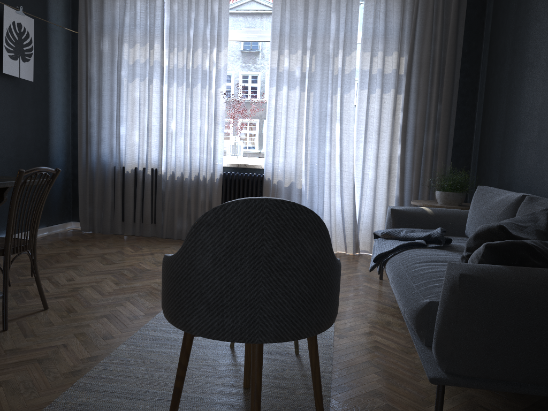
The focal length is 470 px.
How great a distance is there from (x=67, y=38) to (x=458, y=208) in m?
4.35

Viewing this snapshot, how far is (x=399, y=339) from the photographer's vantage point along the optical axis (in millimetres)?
2516

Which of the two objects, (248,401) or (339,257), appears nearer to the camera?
(248,401)

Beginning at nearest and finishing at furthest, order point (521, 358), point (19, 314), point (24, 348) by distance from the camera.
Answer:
1. point (521, 358)
2. point (24, 348)
3. point (19, 314)

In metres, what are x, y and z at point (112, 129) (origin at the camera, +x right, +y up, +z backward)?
(-1.73, 0.89, -5.06)

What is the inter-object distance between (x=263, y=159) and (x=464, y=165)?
2.08 m

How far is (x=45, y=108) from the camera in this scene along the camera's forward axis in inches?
190

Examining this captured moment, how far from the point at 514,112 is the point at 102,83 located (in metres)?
3.97

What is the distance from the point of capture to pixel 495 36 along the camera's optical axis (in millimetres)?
4242

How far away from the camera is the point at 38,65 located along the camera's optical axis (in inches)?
184

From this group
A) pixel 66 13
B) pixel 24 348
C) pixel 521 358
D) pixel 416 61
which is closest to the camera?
pixel 521 358

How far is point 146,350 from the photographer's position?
221 cm

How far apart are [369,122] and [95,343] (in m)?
3.31

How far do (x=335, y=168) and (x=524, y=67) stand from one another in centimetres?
184

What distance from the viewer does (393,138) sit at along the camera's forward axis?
461 cm

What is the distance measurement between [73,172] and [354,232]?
3.20 meters

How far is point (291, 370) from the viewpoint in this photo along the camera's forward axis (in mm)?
2081

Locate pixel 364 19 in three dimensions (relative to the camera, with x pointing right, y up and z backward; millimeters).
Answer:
(874, 1864, -4570)

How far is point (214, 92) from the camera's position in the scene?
4.86 m

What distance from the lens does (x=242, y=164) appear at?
5.01m

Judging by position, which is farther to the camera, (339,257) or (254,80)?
(254,80)

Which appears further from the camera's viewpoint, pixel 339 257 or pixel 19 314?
pixel 339 257

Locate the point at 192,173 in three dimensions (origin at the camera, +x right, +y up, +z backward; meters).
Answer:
(-0.84, 0.41, -4.93)
